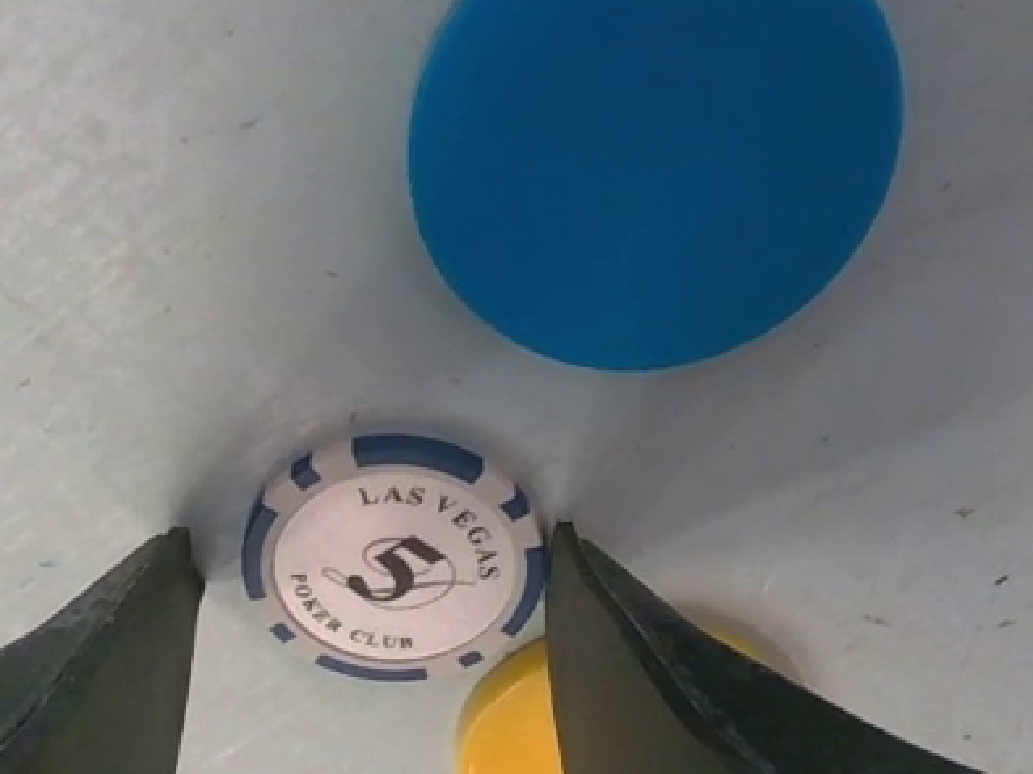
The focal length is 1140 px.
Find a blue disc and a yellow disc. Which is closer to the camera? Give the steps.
Blue disc: at (659, 95), depth ≈ 11.3 cm
Yellow disc: at (504, 738), depth ≈ 16.3 cm
Comparison: 11.3 < 16.3
Closer: blue disc
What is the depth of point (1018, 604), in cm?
15.3
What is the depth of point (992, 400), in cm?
13.5
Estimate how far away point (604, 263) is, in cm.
12.2
